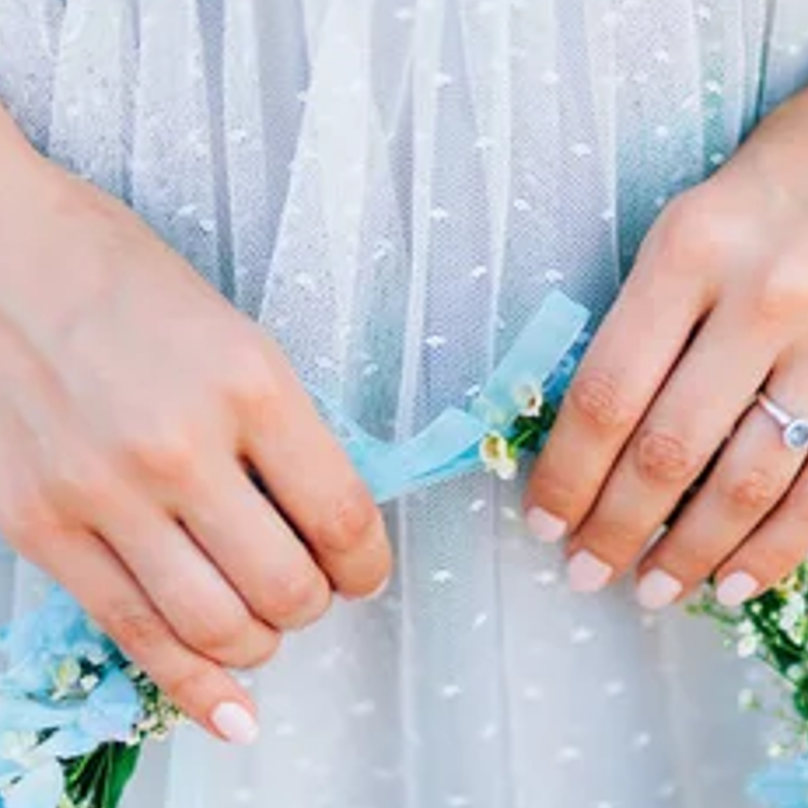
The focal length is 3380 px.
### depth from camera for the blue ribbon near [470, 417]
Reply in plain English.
Around 77 cm.

